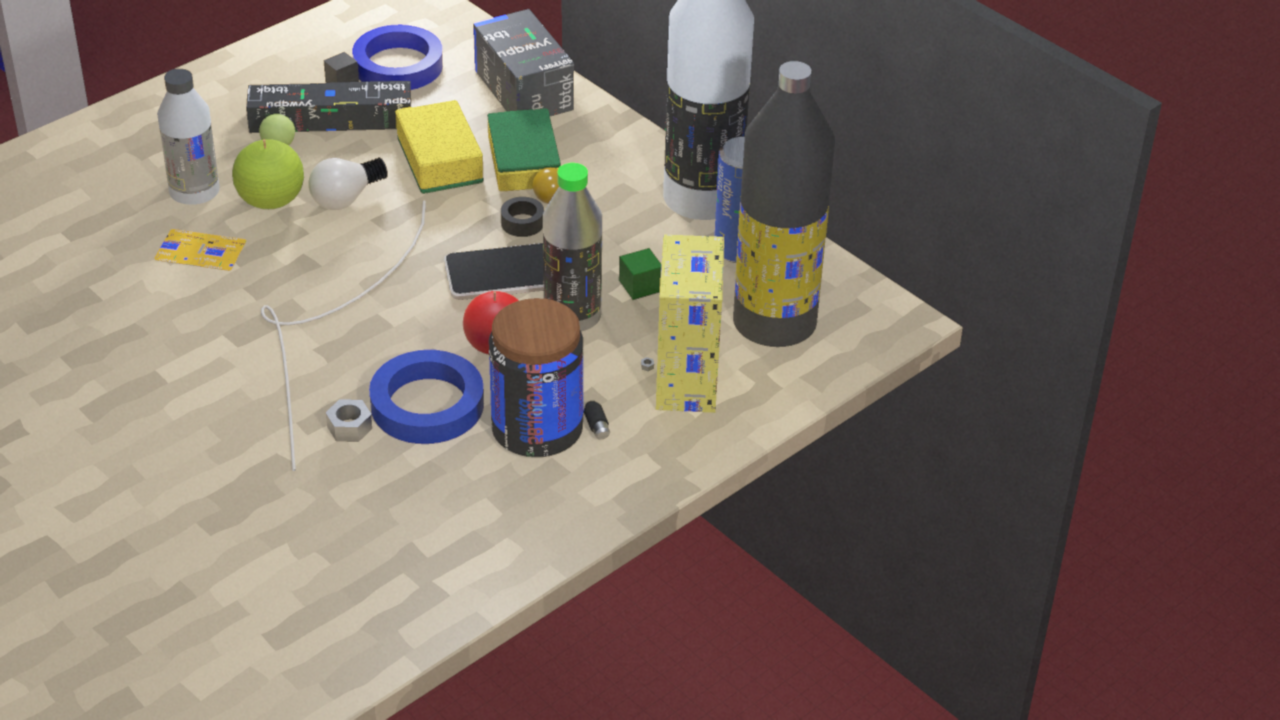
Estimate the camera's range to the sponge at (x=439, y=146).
2.43 m
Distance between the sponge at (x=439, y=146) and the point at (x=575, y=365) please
0.47 m
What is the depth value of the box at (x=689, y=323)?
2.10 m
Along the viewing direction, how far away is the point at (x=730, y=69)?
2.29 m
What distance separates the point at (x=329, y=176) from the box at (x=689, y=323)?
0.49 m
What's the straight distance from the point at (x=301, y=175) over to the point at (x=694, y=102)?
0.44 m
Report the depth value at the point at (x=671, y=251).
2.13 m
